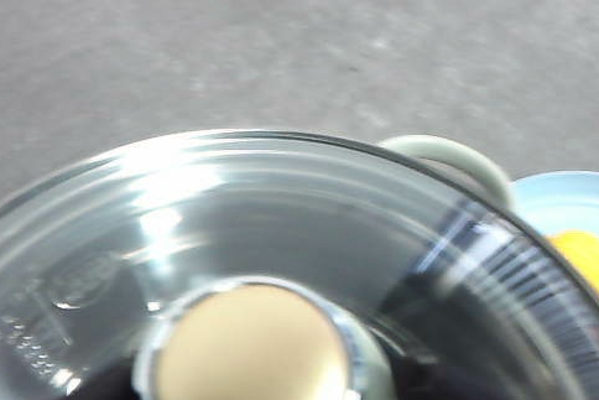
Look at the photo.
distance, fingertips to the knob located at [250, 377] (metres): 0.022
